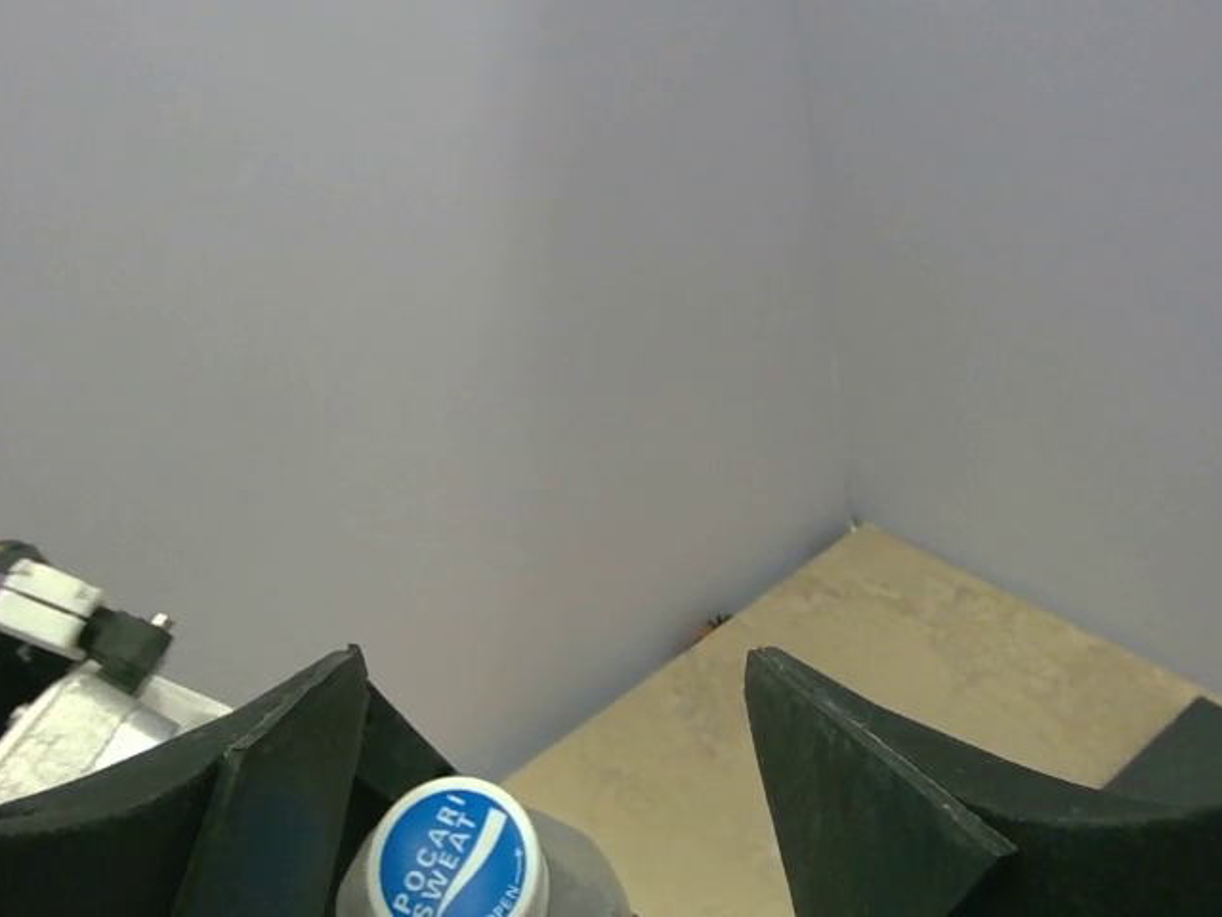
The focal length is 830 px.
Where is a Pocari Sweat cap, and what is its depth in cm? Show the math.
Location: (455, 853)
Opposite edges: (371, 846), (539, 846)
Size in the image = 539 - 371 = 168 px
Actual size ≈ 2.8 cm
Depth = focal length × actual size / size in the image = 830 × 2.8 / 168 = 13.8 cm
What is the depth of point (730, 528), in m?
0.87
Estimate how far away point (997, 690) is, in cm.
71.9
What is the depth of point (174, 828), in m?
0.07
